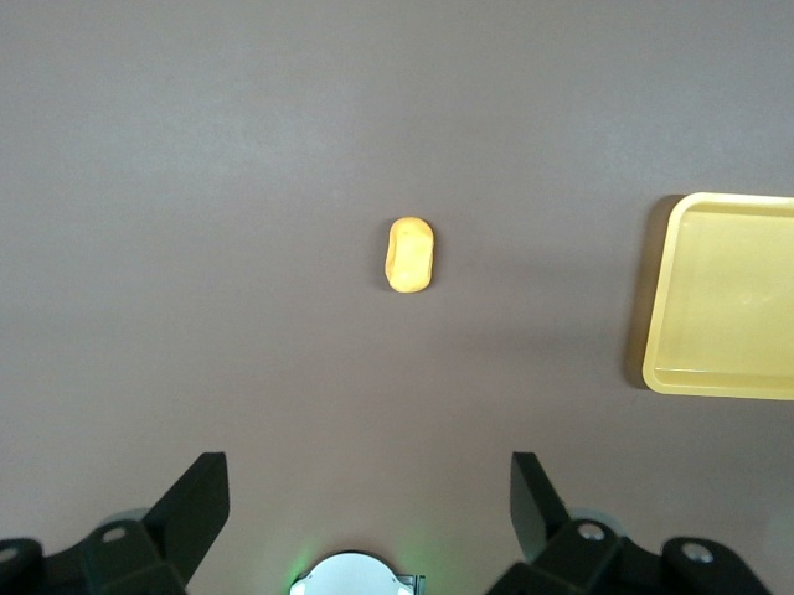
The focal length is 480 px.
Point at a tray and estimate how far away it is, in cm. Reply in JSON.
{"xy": [721, 335], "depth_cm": 61.7}
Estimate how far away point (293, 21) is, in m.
0.54
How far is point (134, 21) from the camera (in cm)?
54.0
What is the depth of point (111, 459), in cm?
66.1
